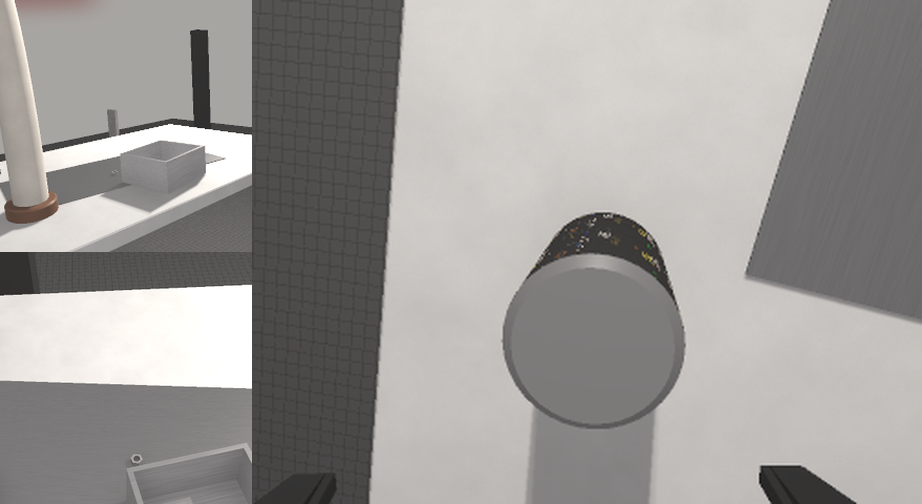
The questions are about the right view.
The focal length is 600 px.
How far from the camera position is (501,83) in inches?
12.49

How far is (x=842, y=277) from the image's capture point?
32.5 centimetres

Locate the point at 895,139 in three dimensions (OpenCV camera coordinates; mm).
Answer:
(153, -56, 310)

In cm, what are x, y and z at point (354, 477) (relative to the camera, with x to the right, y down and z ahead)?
(-55.3, 53.5, 140.8)

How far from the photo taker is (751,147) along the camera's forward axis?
31.6 cm

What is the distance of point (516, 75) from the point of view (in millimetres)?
316

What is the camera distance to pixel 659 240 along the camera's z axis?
32.9 centimetres

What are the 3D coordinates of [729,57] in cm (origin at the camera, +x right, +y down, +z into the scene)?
(7.2, -9.9, 30.8)

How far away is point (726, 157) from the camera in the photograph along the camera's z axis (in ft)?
1.04

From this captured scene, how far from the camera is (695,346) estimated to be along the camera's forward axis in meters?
0.34

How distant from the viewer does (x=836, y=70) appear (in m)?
0.30

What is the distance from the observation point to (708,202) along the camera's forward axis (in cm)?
32.3
